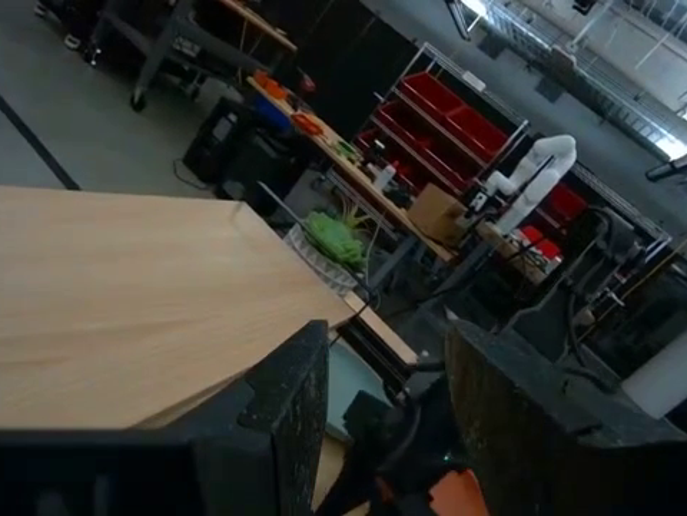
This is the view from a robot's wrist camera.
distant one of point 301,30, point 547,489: point 301,30
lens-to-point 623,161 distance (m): 4.47
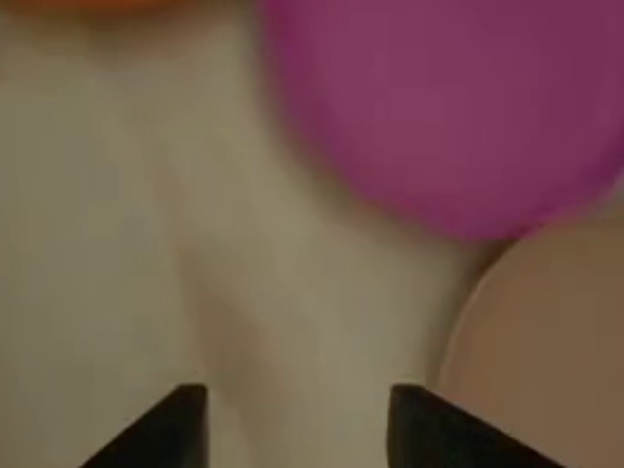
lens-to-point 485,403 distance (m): 0.37
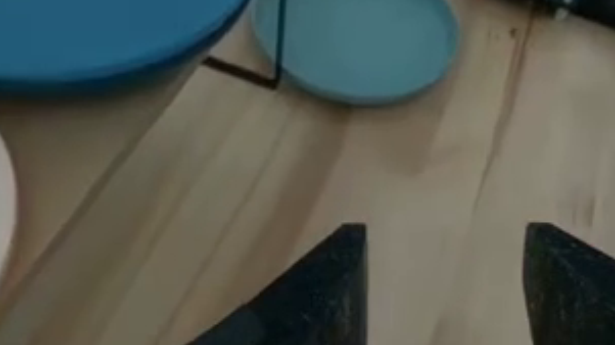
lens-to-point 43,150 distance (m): 0.33
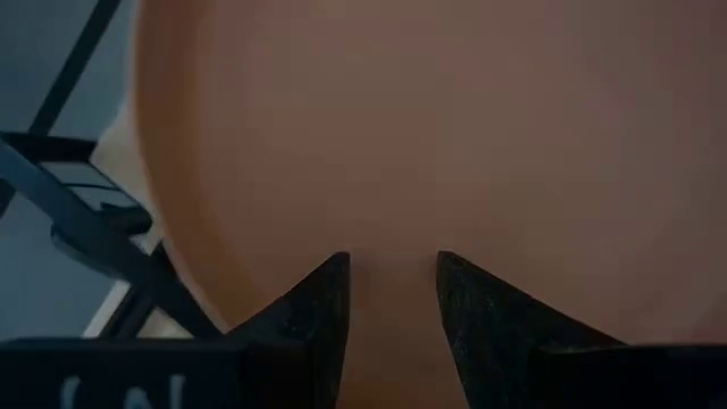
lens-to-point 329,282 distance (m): 0.08
